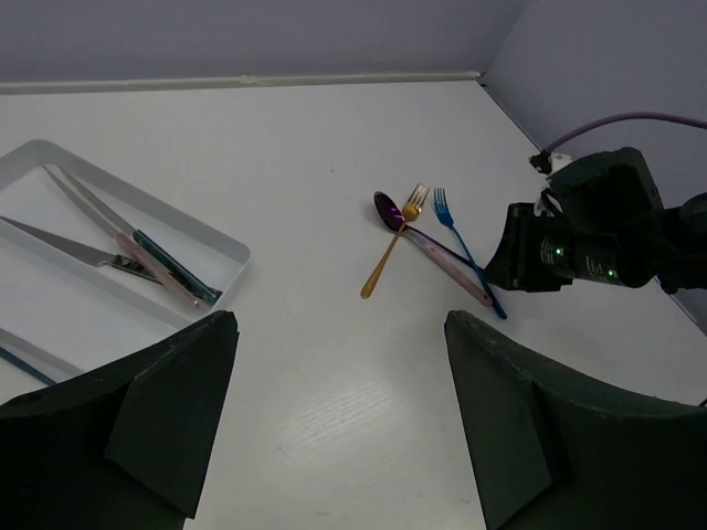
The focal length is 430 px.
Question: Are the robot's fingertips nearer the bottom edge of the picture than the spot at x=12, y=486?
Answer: no

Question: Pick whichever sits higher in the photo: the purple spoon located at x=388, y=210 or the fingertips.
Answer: the purple spoon located at x=388, y=210

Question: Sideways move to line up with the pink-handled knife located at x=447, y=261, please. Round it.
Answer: right 13 cm

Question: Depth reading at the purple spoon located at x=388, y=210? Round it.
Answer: 57 cm

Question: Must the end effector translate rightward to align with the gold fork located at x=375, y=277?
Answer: yes

